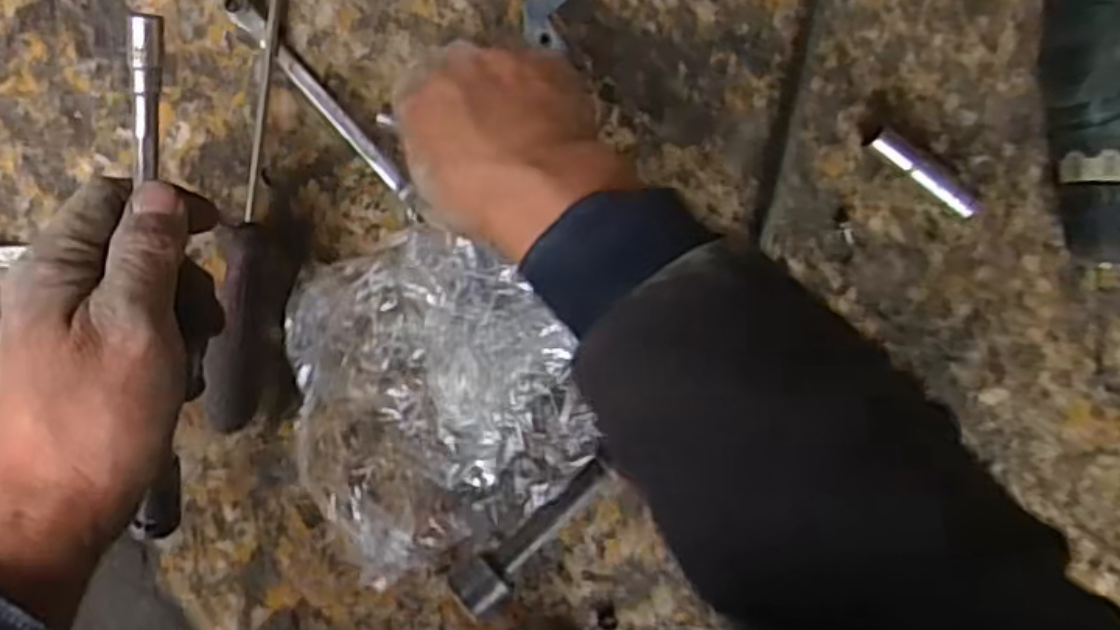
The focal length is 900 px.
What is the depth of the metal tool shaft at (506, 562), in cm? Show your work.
Opposite edges: (452, 593), (610, 473)
True size ≈ 11.0 cm
Size in the image = √((610 - 452)² + (593 - 473)²) = 198 px
Distance from the camera = focal length × true size / size in the image = 900 × 11.0 / 198 = 50.0 cm
